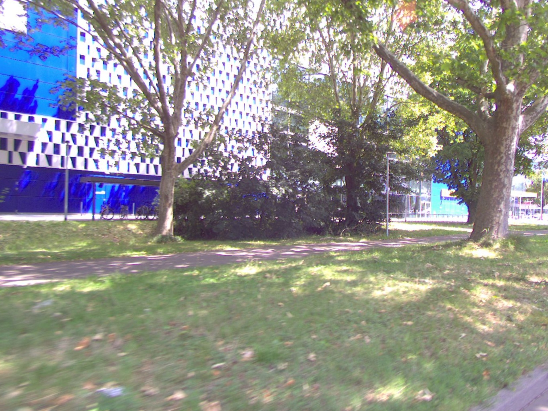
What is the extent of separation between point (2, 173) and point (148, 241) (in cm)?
1338

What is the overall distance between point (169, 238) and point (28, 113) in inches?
588

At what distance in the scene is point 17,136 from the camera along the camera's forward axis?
26.0 metres

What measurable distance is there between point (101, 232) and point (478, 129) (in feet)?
60.0

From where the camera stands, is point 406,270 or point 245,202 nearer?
point 406,270

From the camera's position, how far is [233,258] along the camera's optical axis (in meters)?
12.0

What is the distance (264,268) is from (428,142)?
27557mm

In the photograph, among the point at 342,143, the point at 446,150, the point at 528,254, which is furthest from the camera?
the point at 446,150

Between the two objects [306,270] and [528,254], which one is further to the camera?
[528,254]

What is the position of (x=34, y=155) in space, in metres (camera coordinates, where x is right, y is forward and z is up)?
(-15.41, 26.73, 3.13)

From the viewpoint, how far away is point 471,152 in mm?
35140

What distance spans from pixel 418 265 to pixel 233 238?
14.9 meters

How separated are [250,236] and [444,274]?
50.8ft

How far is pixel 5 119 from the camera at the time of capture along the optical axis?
23618 mm

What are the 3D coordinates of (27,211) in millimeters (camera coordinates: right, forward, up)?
(-15775, 26541, -360)

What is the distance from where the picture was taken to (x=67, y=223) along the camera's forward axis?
70.0ft

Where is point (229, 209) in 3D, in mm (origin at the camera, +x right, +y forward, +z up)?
(-2314, 21183, -214)

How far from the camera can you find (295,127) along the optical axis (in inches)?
869

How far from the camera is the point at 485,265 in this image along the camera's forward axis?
8.11 meters

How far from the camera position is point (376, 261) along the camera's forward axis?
8983 mm

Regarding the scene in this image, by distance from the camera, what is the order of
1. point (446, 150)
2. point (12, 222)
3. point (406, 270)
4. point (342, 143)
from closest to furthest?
point (406, 270) → point (12, 222) → point (342, 143) → point (446, 150)

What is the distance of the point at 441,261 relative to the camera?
8.22 meters
